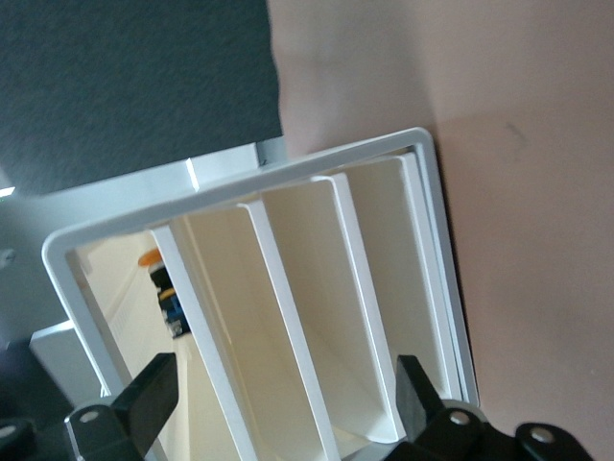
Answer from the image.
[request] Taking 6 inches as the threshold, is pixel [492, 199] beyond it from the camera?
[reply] Yes
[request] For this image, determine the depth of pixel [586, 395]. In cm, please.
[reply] About 24.2 centimetres
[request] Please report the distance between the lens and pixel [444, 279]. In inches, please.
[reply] About 13.0 inches
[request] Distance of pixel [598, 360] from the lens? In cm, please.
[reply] About 22.7 centimetres
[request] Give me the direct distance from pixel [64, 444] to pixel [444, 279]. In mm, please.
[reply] About 297 millimetres
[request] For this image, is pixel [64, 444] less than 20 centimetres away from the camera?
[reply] Yes
